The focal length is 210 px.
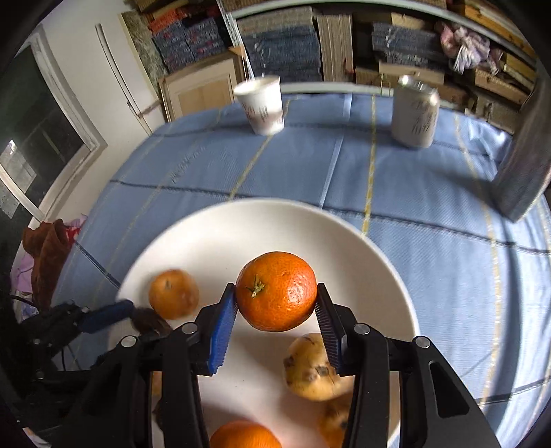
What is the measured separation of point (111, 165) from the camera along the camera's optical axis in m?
0.949

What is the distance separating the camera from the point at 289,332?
14.7 cm

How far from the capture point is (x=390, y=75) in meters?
0.695

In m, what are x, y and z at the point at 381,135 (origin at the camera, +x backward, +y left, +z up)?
(-0.255, -0.151, 0.143)

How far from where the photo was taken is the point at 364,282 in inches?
5.47

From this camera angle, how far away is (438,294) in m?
0.136

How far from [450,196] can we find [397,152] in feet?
0.298

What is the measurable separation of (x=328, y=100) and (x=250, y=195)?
0.248 meters

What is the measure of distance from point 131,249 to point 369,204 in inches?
12.02

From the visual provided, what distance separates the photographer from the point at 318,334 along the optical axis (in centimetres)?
11.5

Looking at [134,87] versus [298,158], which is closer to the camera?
[298,158]

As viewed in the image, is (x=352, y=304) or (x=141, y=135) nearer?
(x=352, y=304)

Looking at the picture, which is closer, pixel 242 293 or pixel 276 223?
pixel 242 293

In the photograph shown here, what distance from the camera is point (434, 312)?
13.0 cm

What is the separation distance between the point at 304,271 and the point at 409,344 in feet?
0.210

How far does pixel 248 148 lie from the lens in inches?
11.88

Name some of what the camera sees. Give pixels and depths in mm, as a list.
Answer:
- bright orange dimpled mandarin (276,291): 100 mm

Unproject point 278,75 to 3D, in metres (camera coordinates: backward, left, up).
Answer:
(-0.931, -0.008, 0.883)
